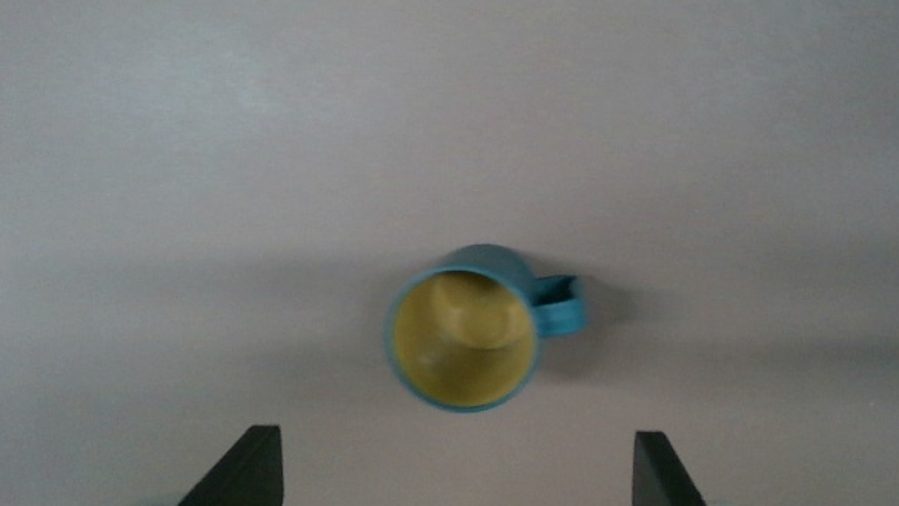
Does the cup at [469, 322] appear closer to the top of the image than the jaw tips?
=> yes
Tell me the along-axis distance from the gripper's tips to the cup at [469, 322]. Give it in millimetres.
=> approx. 238 mm
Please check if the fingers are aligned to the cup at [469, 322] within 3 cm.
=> yes
